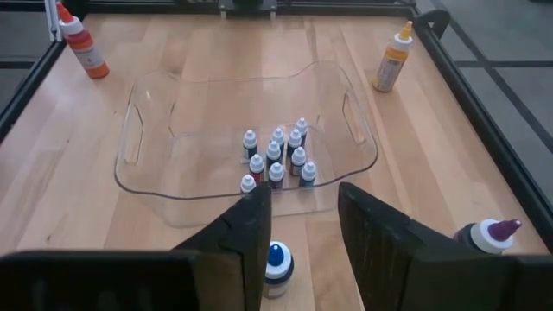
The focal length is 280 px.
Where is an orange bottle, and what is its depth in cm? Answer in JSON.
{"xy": [78, 35], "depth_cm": 42.6}
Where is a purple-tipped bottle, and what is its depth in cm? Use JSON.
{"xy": [486, 236], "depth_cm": 25.3}
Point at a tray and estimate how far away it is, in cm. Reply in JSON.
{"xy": [181, 168], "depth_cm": 38.5}
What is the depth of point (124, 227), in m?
0.331
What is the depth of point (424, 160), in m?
0.412
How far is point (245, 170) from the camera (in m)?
0.386
